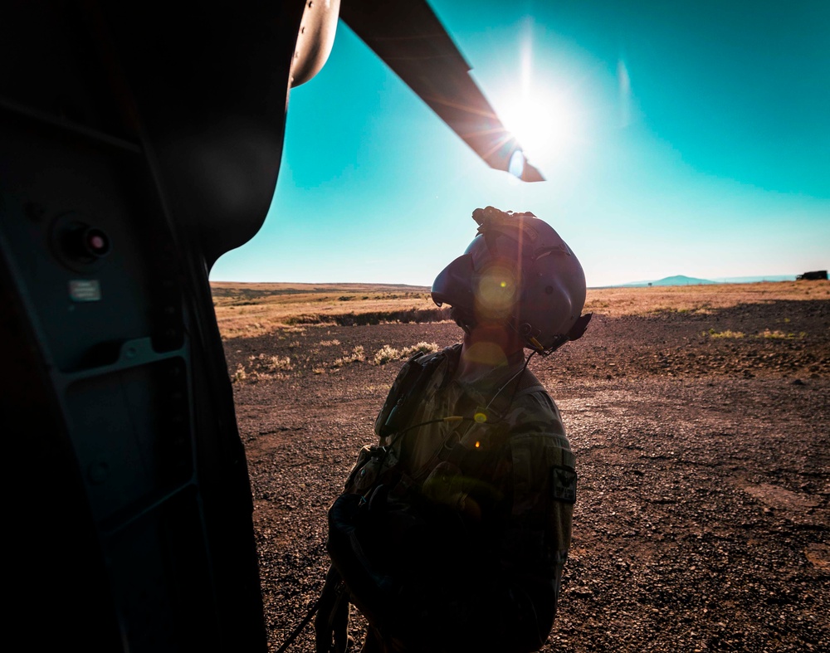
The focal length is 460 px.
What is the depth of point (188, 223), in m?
0.770
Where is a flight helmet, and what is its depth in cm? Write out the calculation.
Pixel: (516, 281)
Opposite edges: (465, 251), (588, 321)
Size in pixels = sqrt((588 - 465)^2 + (321 - 251)^2) = 142 px
Actual size: about 28.0 cm
Depth = focal length * actual size / size in pixels = 460 * 28.0 / 142 = 90.7 cm
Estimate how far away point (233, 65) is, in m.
0.753
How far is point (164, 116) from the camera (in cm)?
75.1
